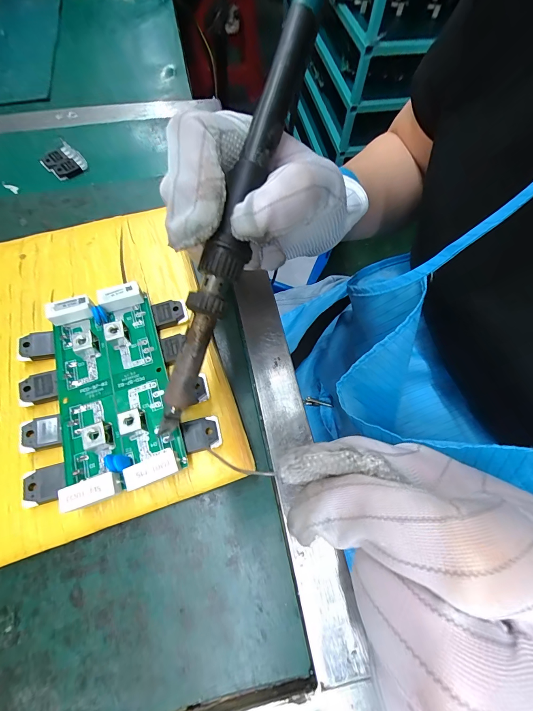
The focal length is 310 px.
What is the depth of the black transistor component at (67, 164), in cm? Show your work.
Edge pixels: (48, 172), (77, 150)
Physical span ≈ 3.1 cm
Apparent span = √((77 − 48)² + (172 − 150)²) = 36 px
Distance = focal length × physical span / apparent span = 310 × 3.1 / 36 = 26.7 cm
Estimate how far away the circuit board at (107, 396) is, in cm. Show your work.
Edge pixels: (120, 284), (119, 493)
Physical span ≈ 10.6 cm
Apparent span = √((120 − 119)² + (493 − 284)²) = 209 px
Distance = focal length × physical span / apparent span = 310 × 10.6 / 209 = 15.7 cm
